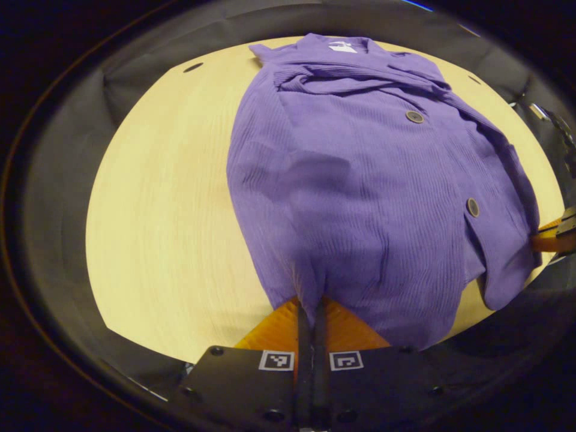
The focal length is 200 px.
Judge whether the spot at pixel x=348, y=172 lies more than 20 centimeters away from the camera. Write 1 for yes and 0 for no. 0
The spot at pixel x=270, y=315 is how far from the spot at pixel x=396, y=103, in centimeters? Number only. 27.2
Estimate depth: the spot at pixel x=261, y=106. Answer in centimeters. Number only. 16.2
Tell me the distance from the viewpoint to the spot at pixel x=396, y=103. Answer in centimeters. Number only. 16.3
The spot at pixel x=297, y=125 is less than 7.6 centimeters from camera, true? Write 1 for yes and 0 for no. 0
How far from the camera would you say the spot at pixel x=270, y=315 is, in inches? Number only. 4.2
